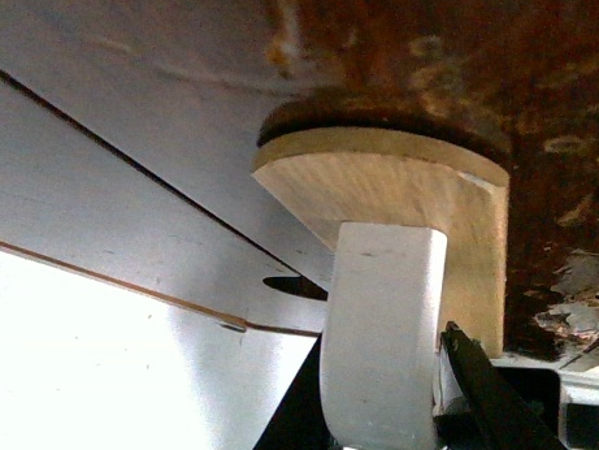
depth at the tan plate at pixel <411, 180> (millimetres):
59
depth at the white handle post at pixel <383, 337> (millimetres):
68
depth at point <8, 328> (millimetres):
195
depth at point <471, 243> (millimetres):
72
depth at point <331, 216> (millimetres):
72
depth at point <338, 132> (millimetres):
58
point <166, 332> z distance from camera (millimetres):
275
the white handle post at pixel <383, 337> to the tan plate at pixel <411, 180> dist (millimetres):
22
